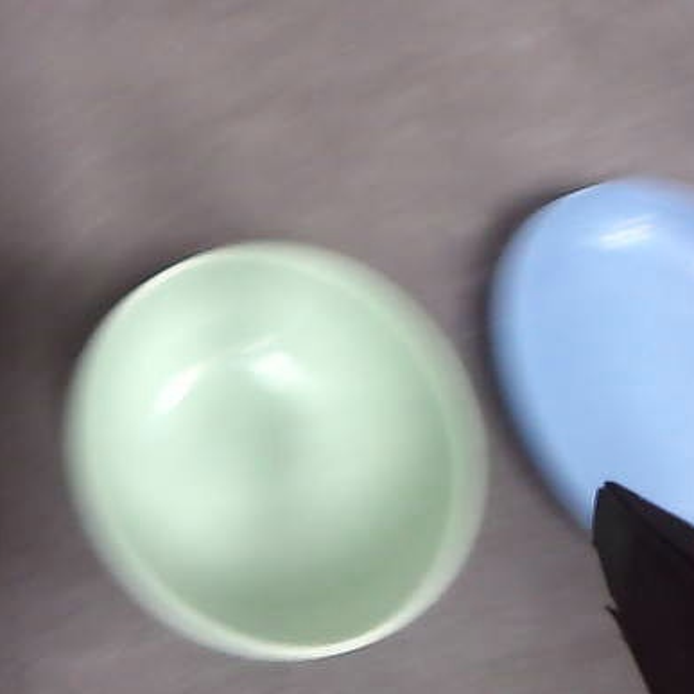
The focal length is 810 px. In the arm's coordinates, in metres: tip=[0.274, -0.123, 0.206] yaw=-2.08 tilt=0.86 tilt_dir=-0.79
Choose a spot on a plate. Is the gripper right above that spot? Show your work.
Plate: pixel (678, 370)
Going straight down, the gripper lands at: (141, 627)
Gap right in the image ≈ 0.251 m
Gap up in the image ≈ 0.123 m
Image right, in the arm's axes = (cos(yaw), sin(yaw)) = (cos(-2.08), sin(-2.08)) = (-0.487, -0.873)
Image up, in the arm's axes = (-sin(yaw), cos(yaw)) = (0.873, -0.487)
Move = gap right * image right + gap up * image up = 0.251 * (-0.487, -0.873) + 0.123 * (0.873, -0.487) = (-0.015, -0.279) m
Target = tip + move = (0.274, -0.123) + (-0.015, -0.279) = (0.259, -0.402) m
Length of the move = sqrt((-0.015)^2 + (-0.279)^2) = 0.279 m
Lined up (within 0.02 m)? 0.279 >= 0.02, so no
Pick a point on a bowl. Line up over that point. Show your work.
Bowl: pixel (278, 449)
Going straight down, the gripper lands at: (141, 627)
Gap right in the image ≈ 0.048 m
Gap up in the image ≈ 0.066 m
Image right, in the arm's axes = (cos(yaw), sin(yaw)) = (cos(-2.08), sin(-2.08)) = (-0.487, -0.873)
Image up, in the arm's axes = (-sin(yaw), cos(yaw)) = (0.873, -0.487)
Move = gap right * image right + gap up * image up = 0.048 * (-0.487, -0.873) + 0.066 * (0.873, -0.487) = (0.034, -0.074) m
Target = tip + move = (0.274, -0.123) + (0.034, -0.074) = (0.308, -0.197) m
Length of the move = sqrt(0.034^2 + (-0.074)^2) = 0.081 m
Lined up already (within 0.02 m)? 0.081 >= 0.02, so no
